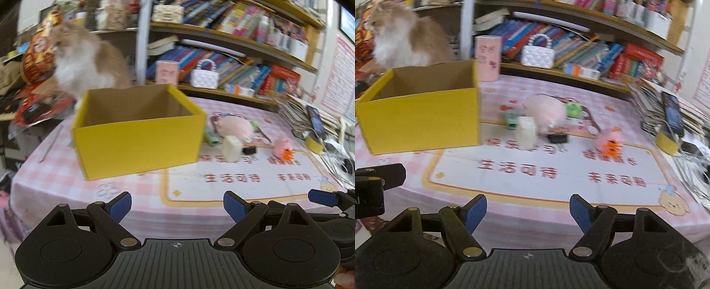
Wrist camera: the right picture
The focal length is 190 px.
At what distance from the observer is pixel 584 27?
0.65 metres

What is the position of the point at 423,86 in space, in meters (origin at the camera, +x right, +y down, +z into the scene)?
(-0.294, -0.160, 0.427)

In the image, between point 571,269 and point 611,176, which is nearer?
point 571,269

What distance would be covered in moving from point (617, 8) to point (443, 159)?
2.642ft

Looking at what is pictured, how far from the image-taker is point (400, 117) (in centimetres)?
25.9

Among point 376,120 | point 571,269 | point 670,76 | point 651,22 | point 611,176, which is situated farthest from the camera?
point 670,76

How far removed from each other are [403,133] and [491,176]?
0.18 metres

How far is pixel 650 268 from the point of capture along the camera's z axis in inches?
1.60

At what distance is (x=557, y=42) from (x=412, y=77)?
57.7cm

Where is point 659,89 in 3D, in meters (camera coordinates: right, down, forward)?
(0.467, -0.204, 0.550)

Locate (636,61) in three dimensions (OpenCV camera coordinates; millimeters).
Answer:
(516, -414, 755)

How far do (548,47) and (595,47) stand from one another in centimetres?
20.7

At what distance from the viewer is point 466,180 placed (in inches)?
11.17

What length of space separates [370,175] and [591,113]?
0.57m

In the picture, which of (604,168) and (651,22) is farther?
(651,22)

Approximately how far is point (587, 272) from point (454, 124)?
1.024 ft

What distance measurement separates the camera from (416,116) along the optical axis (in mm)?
270

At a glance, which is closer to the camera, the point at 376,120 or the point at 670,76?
the point at 376,120

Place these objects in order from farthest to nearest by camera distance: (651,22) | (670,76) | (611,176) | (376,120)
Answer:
(670,76) → (651,22) → (611,176) → (376,120)

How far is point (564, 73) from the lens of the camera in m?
0.72

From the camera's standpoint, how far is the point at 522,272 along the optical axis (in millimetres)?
46

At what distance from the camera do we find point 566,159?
1.188 ft

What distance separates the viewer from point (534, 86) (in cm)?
65.2
